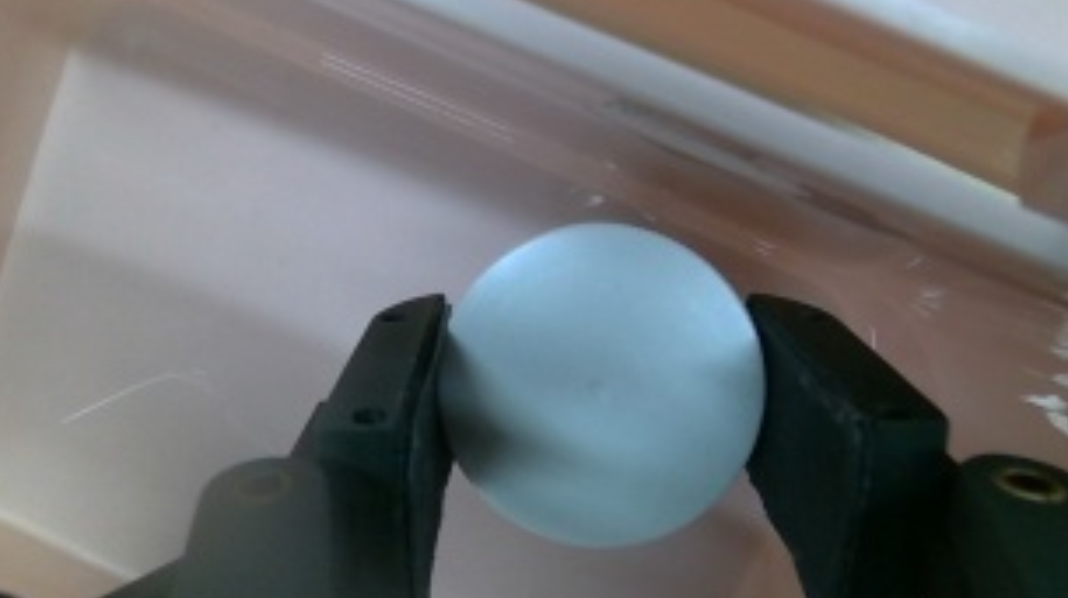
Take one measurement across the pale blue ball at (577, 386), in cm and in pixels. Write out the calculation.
True size ≈ 3.7 cm
Endpoints: (442, 386), (765, 386)
Apparent size = 765 - 442 = 323 px
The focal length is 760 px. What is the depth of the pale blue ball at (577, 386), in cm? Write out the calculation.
Distance from the camera = focal length · true size / apparent size = 760 · 3.7 / 323 = 8.7 cm
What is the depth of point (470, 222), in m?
0.183
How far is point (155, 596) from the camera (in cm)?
6.2
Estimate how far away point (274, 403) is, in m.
0.194
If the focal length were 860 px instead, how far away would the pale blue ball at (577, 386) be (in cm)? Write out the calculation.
Distance from the camera = focal length · true size / apparent size = 860 · 3.7 / 323 = 9.9 cm
